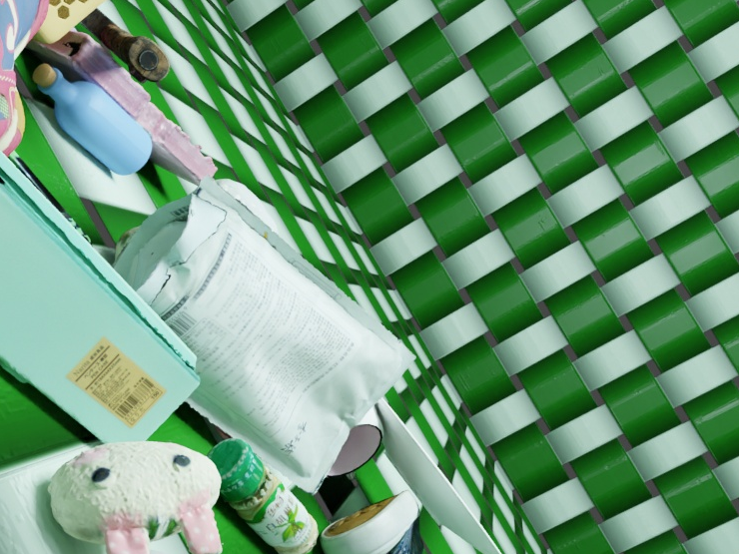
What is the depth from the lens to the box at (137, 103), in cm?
90.1
